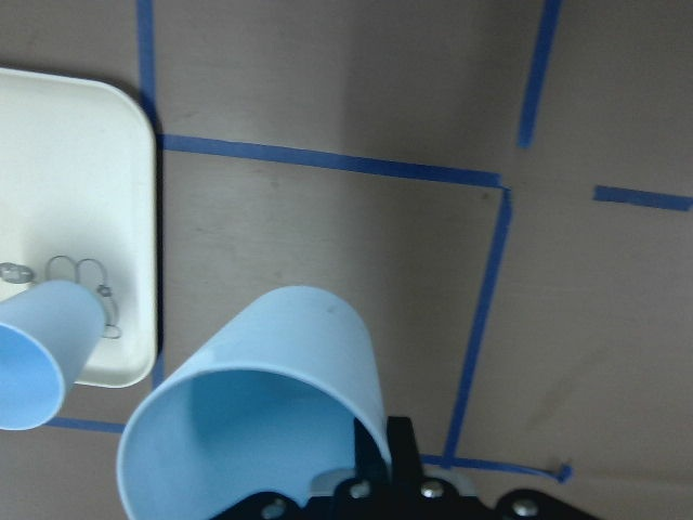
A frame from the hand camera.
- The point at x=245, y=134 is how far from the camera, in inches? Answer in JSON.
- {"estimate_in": 12.7}
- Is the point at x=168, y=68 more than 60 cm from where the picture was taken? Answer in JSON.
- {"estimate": false}
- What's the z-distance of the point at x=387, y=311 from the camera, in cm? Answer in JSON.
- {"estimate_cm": 37.1}
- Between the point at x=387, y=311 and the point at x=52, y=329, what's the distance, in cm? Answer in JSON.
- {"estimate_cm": 21.8}
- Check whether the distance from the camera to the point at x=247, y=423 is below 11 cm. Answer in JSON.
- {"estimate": false}
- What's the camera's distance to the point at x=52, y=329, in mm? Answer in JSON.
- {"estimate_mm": 299}
